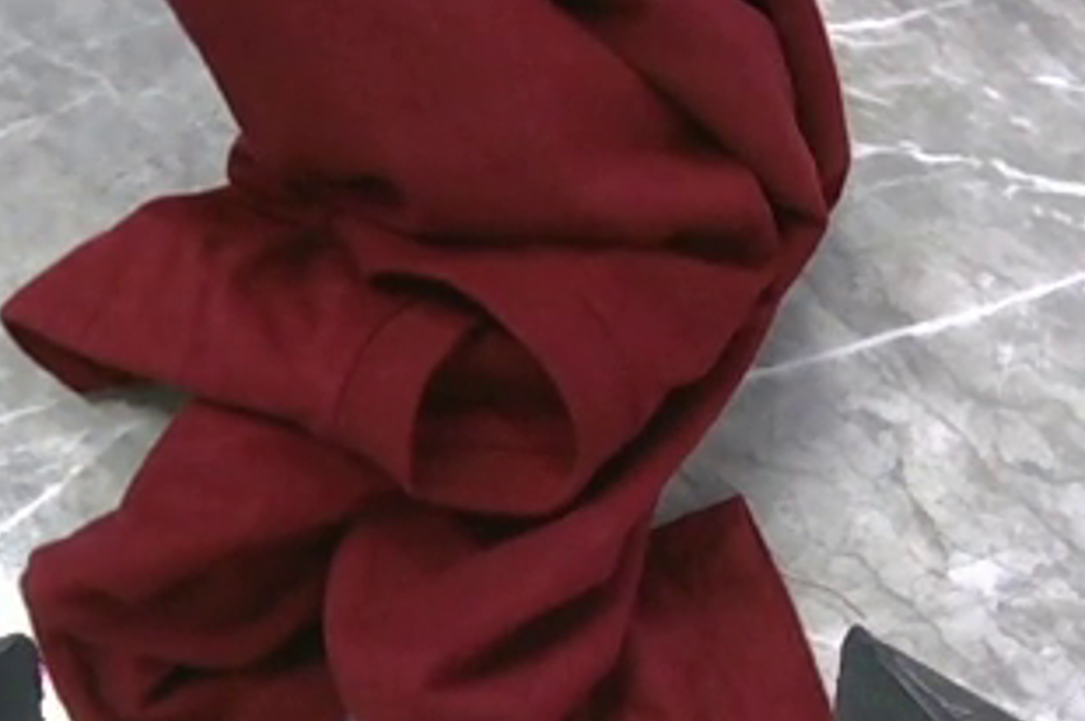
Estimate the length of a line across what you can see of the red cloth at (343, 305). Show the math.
Actual span ≈ 19.1 cm
Opposite edges: (12, 304), (771, 308)
Span in the image = √((771 - 12)² + (308 - 304)²) = 759 px
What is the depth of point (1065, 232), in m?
0.371
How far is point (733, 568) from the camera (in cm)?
33.9
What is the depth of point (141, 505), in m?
0.311
